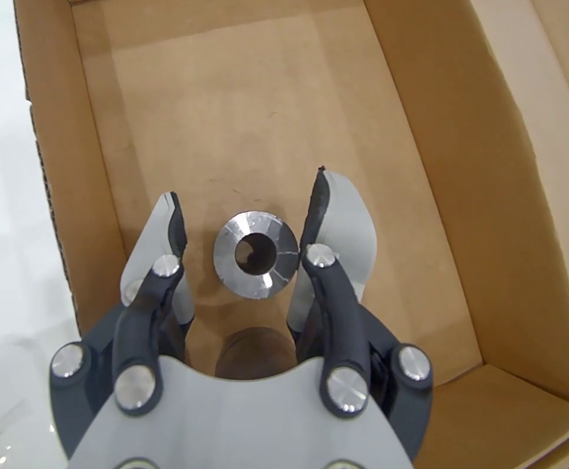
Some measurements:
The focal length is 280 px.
Operator: Which has more distance from the camera: pixel (444, 253) or pixel (492, 64)?
Robot: pixel (444, 253)
Operator: please estimate depth for pixel (360, 170)
Robot: approx. 18.6 centimetres
Operator: In three-dimensional space, how far apart are pixel (462, 13) and pixel (360, 170)?
Robot: approx. 10.0 centimetres
